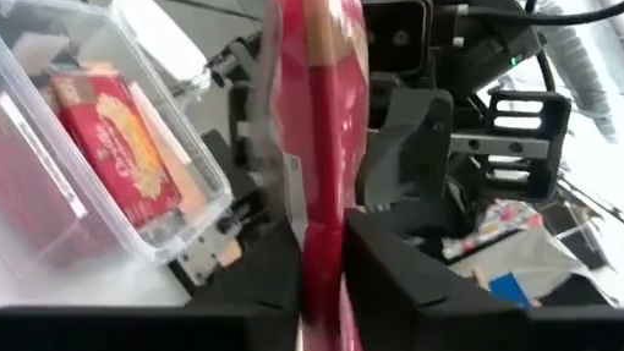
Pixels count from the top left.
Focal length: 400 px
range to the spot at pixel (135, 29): 1.29 meters.
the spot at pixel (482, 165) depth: 0.23 meters.
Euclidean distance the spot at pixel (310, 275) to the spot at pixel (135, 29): 1.44 meters.
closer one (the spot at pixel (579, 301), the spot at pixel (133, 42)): The spot at pixel (133, 42).
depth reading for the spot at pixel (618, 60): 3.85 meters.
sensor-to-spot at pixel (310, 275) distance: 0.09 meters.
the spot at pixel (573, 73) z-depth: 4.17 meters.
